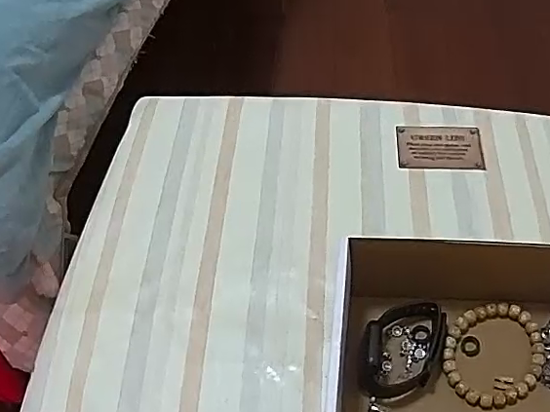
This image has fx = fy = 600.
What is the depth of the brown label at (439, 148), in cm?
53.0
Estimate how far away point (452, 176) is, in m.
0.484
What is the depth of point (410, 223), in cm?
46.0
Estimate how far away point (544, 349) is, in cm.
39.0
